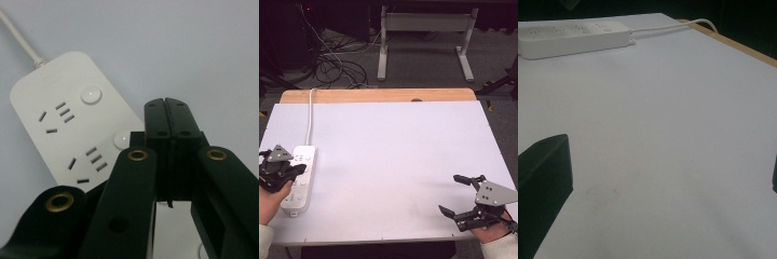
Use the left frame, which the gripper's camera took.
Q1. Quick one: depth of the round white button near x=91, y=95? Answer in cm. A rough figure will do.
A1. 17

